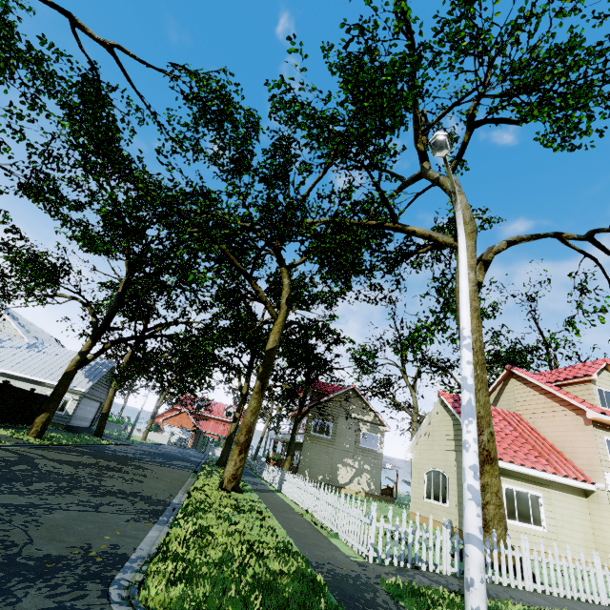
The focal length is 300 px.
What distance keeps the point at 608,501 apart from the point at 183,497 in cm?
1724

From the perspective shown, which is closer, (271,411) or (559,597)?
(559,597)

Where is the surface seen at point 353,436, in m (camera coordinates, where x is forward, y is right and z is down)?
(29.59, 4.67, 12.72)

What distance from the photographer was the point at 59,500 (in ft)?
20.8

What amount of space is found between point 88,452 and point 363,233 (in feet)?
62.2

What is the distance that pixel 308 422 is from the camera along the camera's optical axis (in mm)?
29000

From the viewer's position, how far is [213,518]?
25.8 ft

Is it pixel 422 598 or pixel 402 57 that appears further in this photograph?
pixel 402 57

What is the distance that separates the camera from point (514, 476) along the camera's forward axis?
13.3m

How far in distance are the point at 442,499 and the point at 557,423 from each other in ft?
23.7

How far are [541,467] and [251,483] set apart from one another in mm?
14296

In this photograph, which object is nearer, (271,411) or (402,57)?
(402,57)

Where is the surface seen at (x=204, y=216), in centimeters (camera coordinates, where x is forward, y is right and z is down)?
(2144, -707, -620)

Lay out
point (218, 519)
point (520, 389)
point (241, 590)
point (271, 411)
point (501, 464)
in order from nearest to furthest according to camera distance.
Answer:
1. point (241, 590)
2. point (218, 519)
3. point (501, 464)
4. point (520, 389)
5. point (271, 411)

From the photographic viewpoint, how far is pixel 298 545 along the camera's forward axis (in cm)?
695

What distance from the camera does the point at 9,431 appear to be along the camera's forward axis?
14555mm

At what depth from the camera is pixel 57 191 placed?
54.8ft

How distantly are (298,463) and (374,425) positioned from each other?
330 inches

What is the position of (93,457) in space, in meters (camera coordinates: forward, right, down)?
(14.17, -9.81, 7.06)

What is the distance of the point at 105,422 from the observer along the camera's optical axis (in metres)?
24.9

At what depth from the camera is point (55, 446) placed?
14961 millimetres

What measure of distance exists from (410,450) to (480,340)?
1028 cm

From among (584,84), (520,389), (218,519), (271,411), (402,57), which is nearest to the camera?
(218,519)
